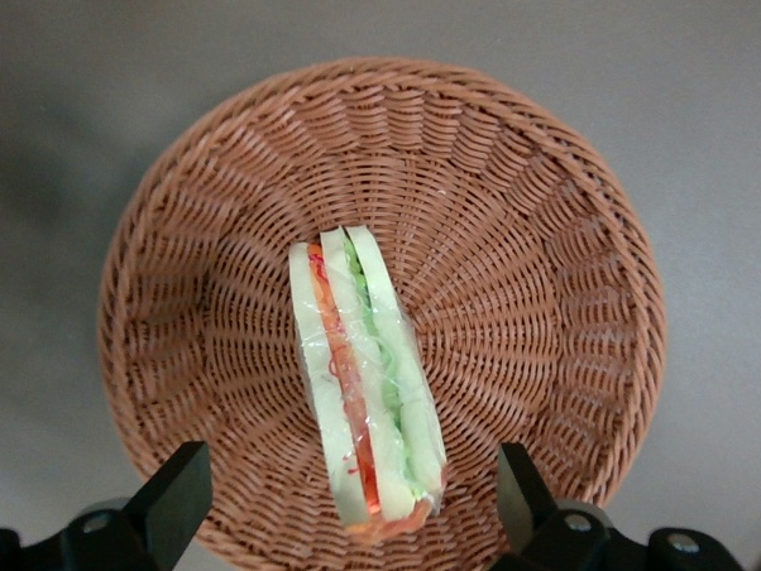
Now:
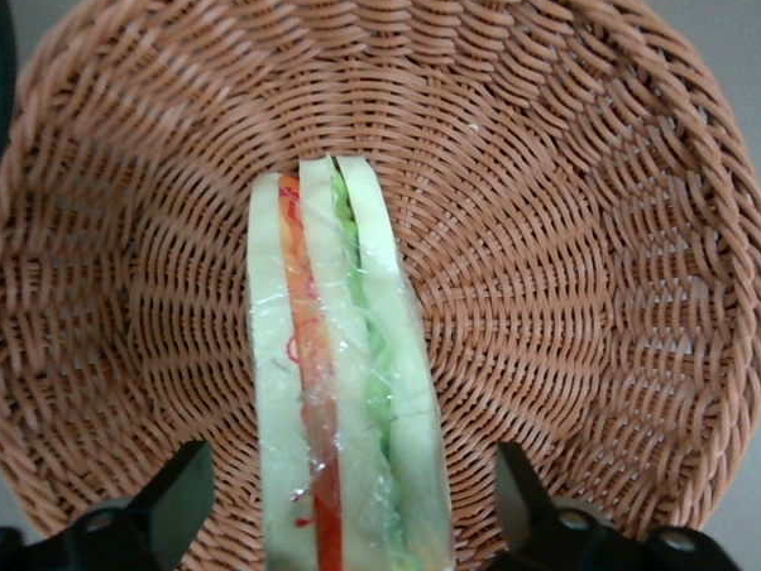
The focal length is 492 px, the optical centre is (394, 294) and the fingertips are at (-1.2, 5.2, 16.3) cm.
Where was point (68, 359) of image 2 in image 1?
[170, 388]
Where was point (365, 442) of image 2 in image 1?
[385, 421]
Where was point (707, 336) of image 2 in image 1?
[621, 327]
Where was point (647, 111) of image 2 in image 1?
[558, 177]
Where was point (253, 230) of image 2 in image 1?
[294, 288]
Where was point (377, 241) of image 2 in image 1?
[380, 288]
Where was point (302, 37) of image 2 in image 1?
[313, 144]
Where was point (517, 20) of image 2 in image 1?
[461, 123]
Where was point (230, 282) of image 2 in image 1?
[278, 321]
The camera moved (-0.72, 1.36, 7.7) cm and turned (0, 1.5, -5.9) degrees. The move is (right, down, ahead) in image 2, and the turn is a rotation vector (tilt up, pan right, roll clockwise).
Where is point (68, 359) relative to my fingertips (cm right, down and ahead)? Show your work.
Same point in image 1: (170, 388)
Lens distortion: small
With the camera's turn undone = (170, 388) rotated by (0, -1.5, 5.9) degrees = (146, 365)
Disparity in x = 146 - 68 = 78 px
Pixels from centre = 146 - 394 = -248 px
Depth = (focal length * move right - pixels from centre * move ahead) / disparity = (492 * (-0.72) - (-248) * 7.7) / 78 = (-354.24 - (-1909.6)) / 78 = 1555.36 / 78 = 19.9 cm
Right of the camera ≈ -13.3 cm
Down from the camera ≈ 2.7 cm
Offset = (right, down, depth) - fingertips = (-13.3, 2.7, 19.9) - (-1.2, 5.2, 16.3) = (-12.1, -2.5, 3.6) cm
Would closing now pinch that exact spot? no
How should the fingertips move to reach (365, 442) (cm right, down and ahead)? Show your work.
Same point in image 1: (385, 421)
Lens distortion: small
With the camera's turn undone = (385, 421) rotated by (0, -1.5, 5.9) degrees = (359, 419)
Disparity in y = 419 - 442 = -23 px
Pixels from centre = 419 - 294 = 125 px
Depth = (focal length * move down - pixels from centre * move ahead) / disparity = (492 * 1.36 - 125 * 7.7) / (-23) = (669.12 - 962.5) / (-23) = -293.38 / (-23) = 12.8 cm
Right of the camera = (x - centre x) * depth / focal length = (365 - 394) * 12.8 / 492 = -0.8 cm
Down from the camera = (y - centre y) * depth / focal length = (442 - 294) * 12.8 / 492 = 3.9 cm
Offset = (right, down, depth) - fingertips = (-0.8, 3.9, 12.8) - (-1.2, 5.2, 16.3) = (0.4, -1.3, -3.5) cm
Would closing now pinch that exact spot? no
